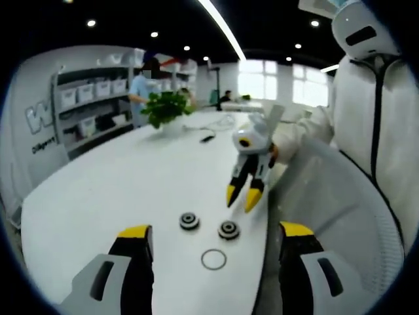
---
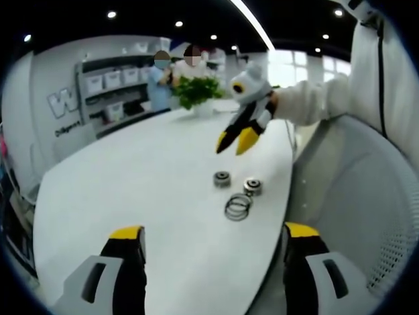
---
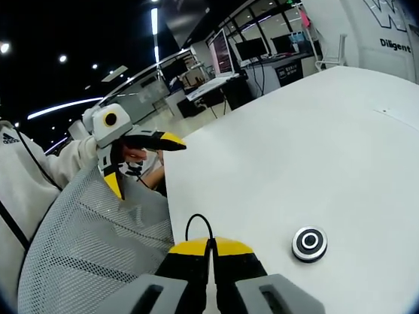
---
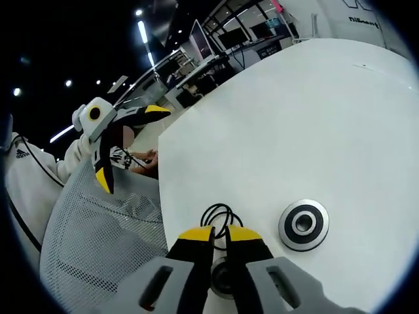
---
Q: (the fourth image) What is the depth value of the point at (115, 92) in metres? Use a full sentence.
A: From where the picture was taken, the point at (115, 92) is about 3.86 m away.
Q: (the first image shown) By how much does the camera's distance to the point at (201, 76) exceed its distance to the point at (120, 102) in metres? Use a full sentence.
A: Subtracting the depth of the point at (120, 102) from that of the point at (201, 76) gives 2.35 m.
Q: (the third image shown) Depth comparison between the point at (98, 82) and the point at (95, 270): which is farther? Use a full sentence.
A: Of the point at (98, 82) and the point at (95, 270), the more remote from the camera is the point at (98, 82).
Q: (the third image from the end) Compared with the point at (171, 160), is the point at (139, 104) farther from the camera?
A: Yes.
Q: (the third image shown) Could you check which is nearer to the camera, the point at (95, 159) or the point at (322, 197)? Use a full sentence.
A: The point at (95, 159) and the point at (322, 197) differ in depth, and the closer of them is the point at (322, 197).
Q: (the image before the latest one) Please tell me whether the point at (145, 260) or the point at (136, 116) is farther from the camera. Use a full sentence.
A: Out of the point at (145, 260) and the point at (136, 116), the one further from the camera is the point at (136, 116).
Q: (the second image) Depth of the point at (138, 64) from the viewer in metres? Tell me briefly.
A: The depth at the point at (138, 64) is 2.16 m.
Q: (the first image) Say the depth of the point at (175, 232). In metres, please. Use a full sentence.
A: The estimated depth of the point at (175, 232) from the camera is 0.26 m.
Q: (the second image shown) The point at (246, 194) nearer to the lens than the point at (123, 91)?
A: Yes.
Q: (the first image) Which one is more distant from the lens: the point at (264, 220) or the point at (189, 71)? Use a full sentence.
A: Of the point at (264, 220) and the point at (189, 71), the more distant from the viewpoint is the point at (189, 71).
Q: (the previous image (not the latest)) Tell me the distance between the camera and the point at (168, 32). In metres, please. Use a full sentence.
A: The distance from the camera to the point at (168, 32) is 3.40 m.
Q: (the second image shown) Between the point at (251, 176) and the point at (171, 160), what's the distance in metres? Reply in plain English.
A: Straight-line distance, the point at (251, 176) to the point at (171, 160): 0.25 m.
